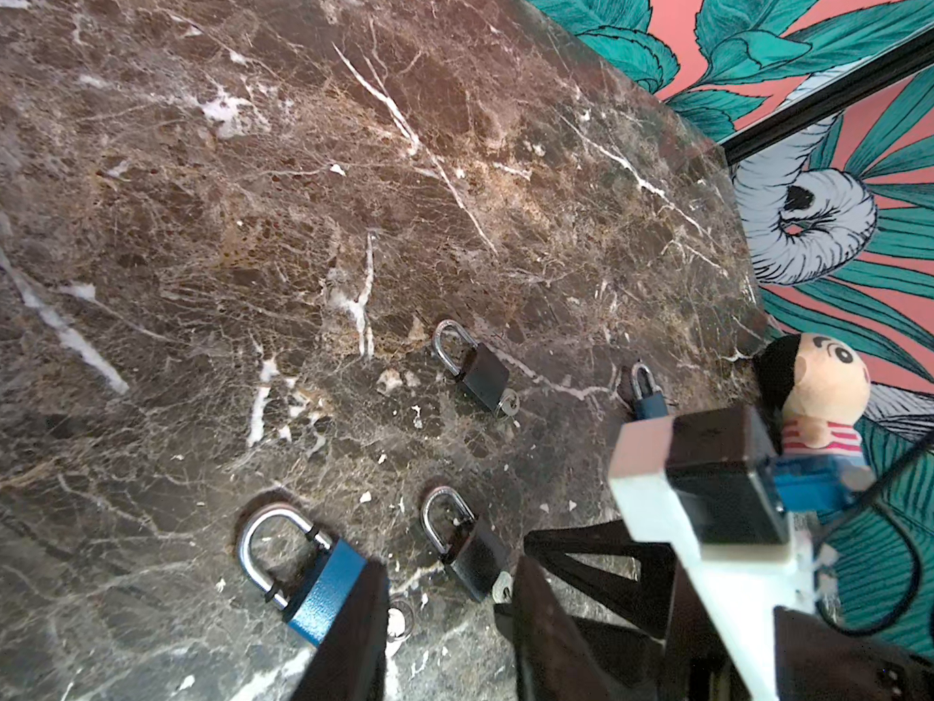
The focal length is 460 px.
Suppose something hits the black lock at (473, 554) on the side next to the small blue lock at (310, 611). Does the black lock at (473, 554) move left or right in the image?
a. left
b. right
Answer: b
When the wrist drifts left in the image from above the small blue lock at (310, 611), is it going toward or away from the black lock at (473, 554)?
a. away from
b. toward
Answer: a
